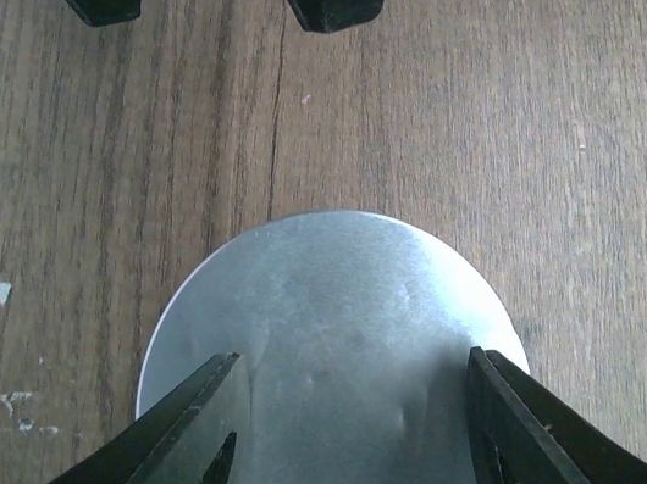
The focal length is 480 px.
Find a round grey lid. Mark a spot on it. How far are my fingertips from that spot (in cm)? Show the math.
Where the fingertips would meet: at (358, 381), depth ≈ 9.5 cm
Round grey lid: at (354, 313), depth ≈ 9.9 cm
Ahead = object depth - fingertip depth = 9.9 - 9.5 = 0.4 cm
Right of the fingertips ≈ -0.1 cm
Down from the fingertips ≈ -1.3 cm
Distance = sqrt(ahead^2 + right^2 + down^2) = sqrt(0.4^2 + (-0.1)^2 + (-1.3)^2) = 1.4 cm
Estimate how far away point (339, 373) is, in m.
0.097
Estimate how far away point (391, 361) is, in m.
0.097
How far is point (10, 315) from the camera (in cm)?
16.5
